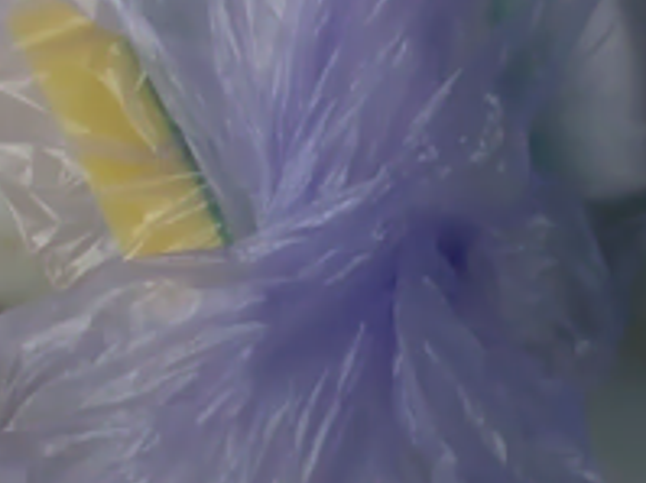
the spot at (605, 364) depth estimate - 30.8 centimetres
depth at the spot at (439, 410) - 29.5 centimetres
the spot at (235, 89) distance from viewpoint - 30.3 centimetres
the spot at (235, 56) distance from lens - 30.3 centimetres
range offset the spot at (11, 283) behind the spot at (335, 429) - 13.4 centimetres
depth at the spot at (439, 364) - 29.5 centimetres
